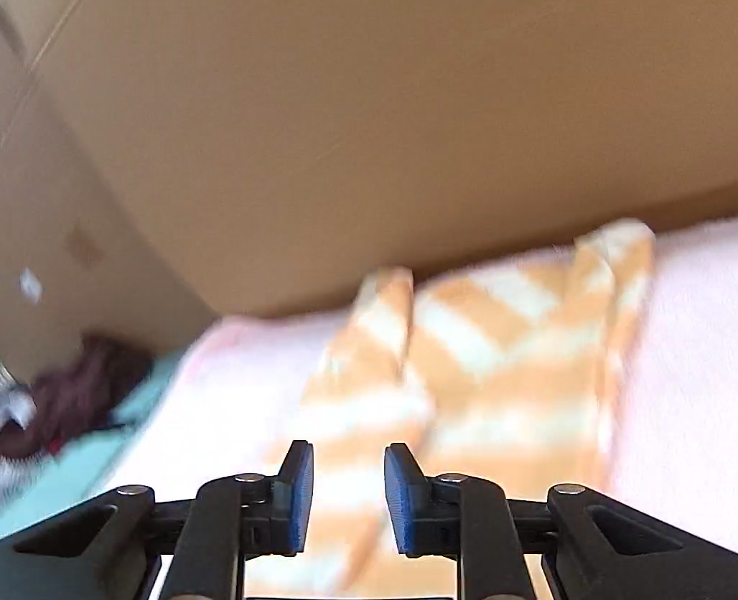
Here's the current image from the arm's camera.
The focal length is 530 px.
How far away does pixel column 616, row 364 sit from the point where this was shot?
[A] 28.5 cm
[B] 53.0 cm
A
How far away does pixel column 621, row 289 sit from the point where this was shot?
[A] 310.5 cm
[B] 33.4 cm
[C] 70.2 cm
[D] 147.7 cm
B
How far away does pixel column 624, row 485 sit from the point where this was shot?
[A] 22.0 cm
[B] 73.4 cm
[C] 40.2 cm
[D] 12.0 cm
A
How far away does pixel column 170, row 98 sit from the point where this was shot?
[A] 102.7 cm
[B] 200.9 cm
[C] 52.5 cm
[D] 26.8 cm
C
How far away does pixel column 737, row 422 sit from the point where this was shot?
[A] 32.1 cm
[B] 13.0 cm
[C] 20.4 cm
C
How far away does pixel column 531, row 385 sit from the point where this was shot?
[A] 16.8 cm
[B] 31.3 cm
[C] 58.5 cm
B
